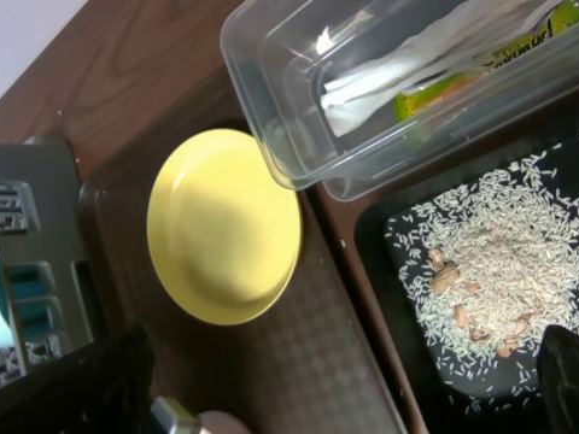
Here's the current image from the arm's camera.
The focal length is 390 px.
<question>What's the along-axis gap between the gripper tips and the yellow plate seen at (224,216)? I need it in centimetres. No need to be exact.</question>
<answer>28 cm</answer>
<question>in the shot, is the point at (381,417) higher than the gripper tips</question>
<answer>no</answer>
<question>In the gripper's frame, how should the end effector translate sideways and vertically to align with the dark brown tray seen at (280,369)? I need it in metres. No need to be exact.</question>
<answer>left: 0.06 m and down: 0.21 m</answer>
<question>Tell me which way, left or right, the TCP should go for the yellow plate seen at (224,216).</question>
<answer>left</answer>
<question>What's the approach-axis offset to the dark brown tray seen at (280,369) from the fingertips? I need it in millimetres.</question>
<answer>199 mm</answer>
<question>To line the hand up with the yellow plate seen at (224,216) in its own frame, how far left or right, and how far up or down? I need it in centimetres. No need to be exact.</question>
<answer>left: 12 cm and down: 9 cm</answer>
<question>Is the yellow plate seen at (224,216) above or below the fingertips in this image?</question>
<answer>above</answer>
